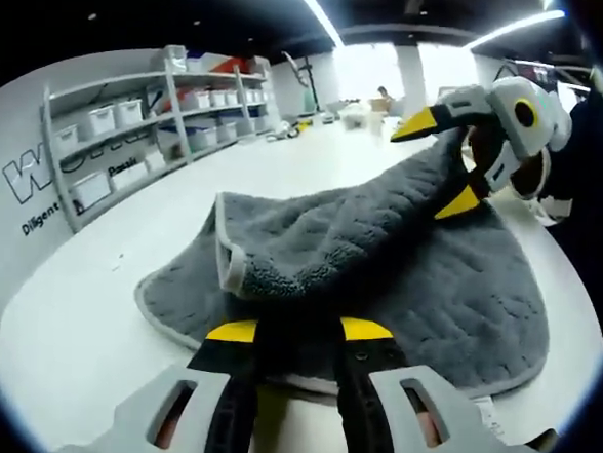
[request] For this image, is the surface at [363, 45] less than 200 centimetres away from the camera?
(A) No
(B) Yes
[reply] A
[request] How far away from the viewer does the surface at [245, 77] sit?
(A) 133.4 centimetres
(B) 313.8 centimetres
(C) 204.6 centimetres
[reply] B
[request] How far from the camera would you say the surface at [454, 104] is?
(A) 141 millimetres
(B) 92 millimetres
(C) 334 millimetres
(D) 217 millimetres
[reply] A
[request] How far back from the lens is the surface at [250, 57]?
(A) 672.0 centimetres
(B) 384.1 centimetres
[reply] B
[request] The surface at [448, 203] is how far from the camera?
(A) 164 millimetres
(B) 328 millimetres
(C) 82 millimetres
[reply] A
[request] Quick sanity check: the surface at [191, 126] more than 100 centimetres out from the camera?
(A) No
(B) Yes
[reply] B
